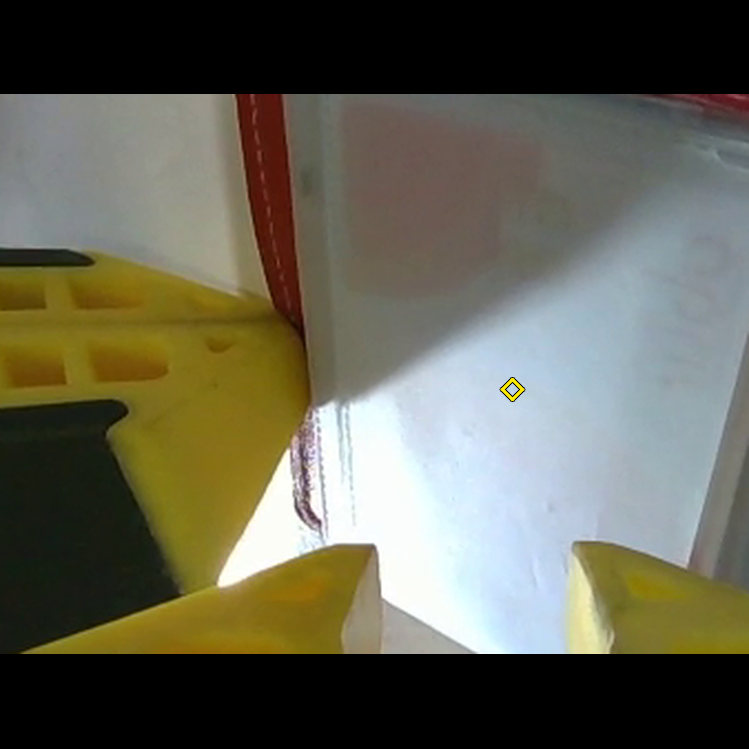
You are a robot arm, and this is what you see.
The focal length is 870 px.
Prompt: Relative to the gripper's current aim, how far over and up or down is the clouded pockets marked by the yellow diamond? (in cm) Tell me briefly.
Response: Shift it 0.5 centimetres right and 1.0 centimetres up.

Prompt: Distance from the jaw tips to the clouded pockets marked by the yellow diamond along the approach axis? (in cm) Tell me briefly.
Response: Estimated 2.2 centimetres.

